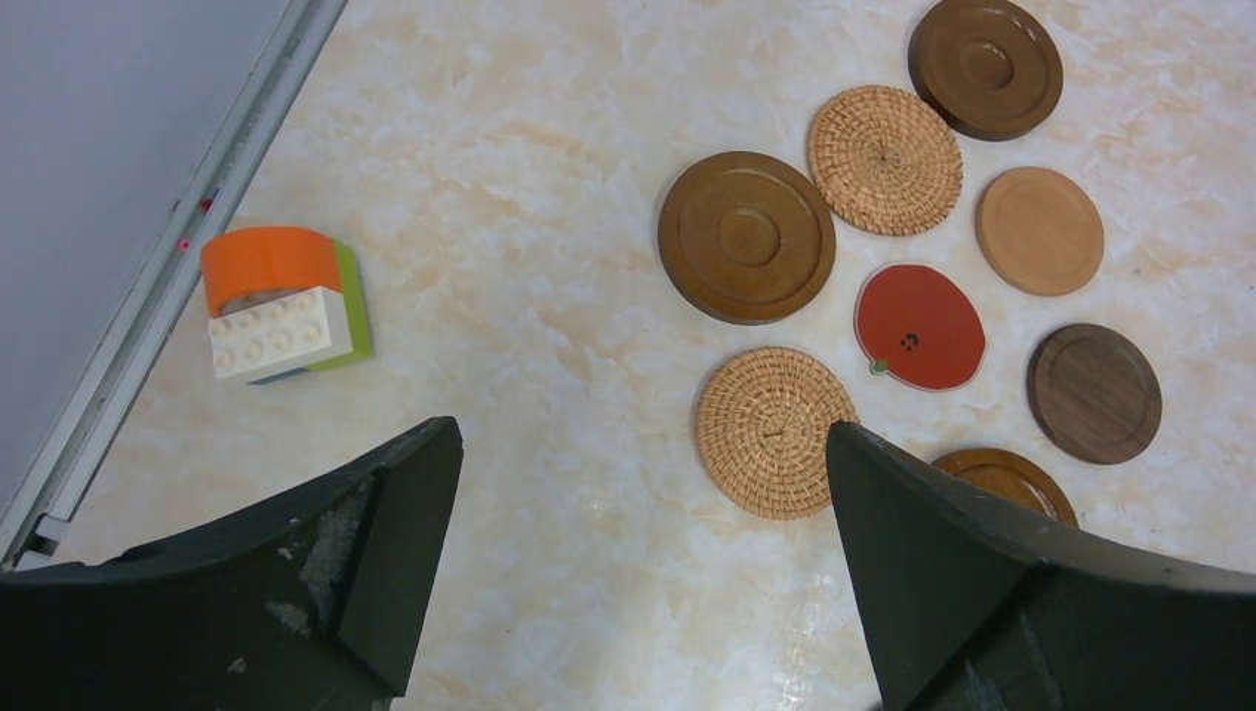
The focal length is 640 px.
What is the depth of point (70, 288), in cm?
34.6
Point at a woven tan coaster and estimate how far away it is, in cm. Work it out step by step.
Position in the image: (773, 399)
Edge pixels: (745, 509), (797, 351)
Size in the image = √((797 - 745)² + (509 - 351)²) = 166 px
Real size ≈ 9.7 cm
Distance from the camera = focal length · real size / size in the image = 640 · 9.7 / 166 = 37.4 cm
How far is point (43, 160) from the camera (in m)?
0.308
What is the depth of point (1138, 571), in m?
0.066
